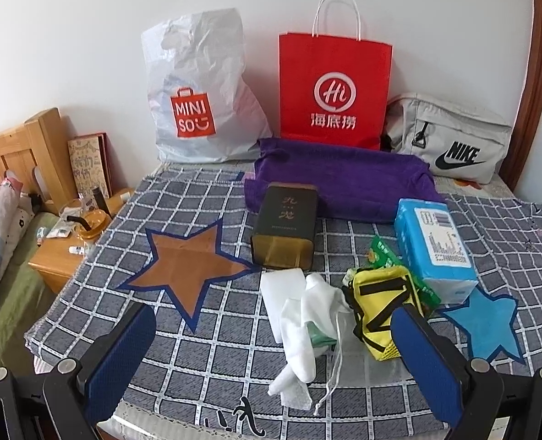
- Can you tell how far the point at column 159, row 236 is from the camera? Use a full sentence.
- From where the picture was taken, the point at column 159, row 236 is about 420 mm away.
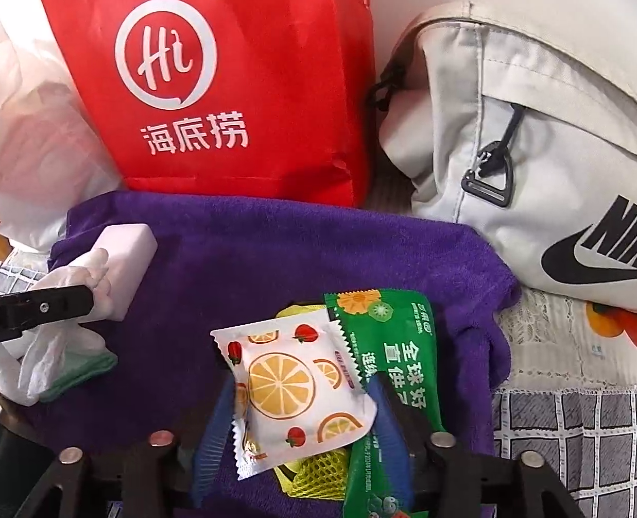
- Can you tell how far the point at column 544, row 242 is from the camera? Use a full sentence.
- From where the picture was taken, the point at column 544, row 242 is about 164 mm away.
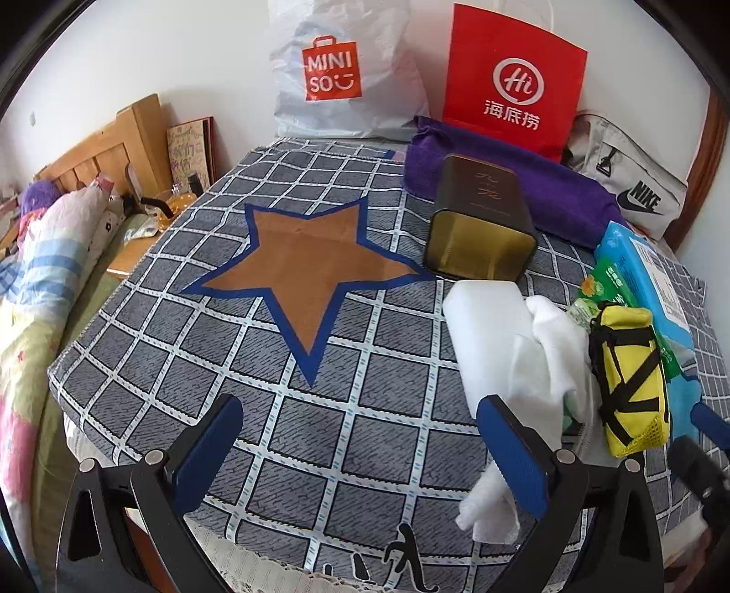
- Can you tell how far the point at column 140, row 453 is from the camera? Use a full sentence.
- From where the picture was taken, the point at column 140, row 453 is about 116 mm away.
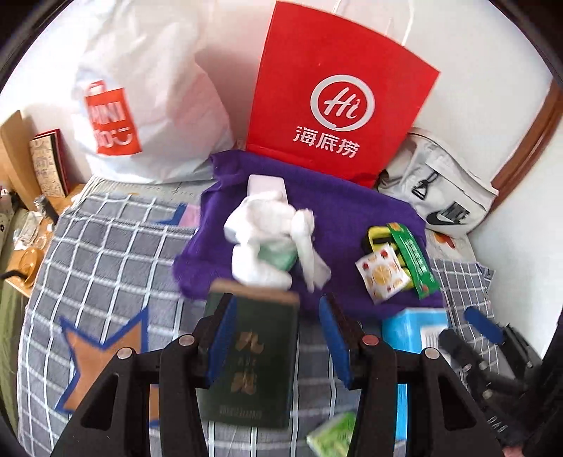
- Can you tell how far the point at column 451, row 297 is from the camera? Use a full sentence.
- From where the picture was taken, the point at column 451, row 297 is about 305 mm away.
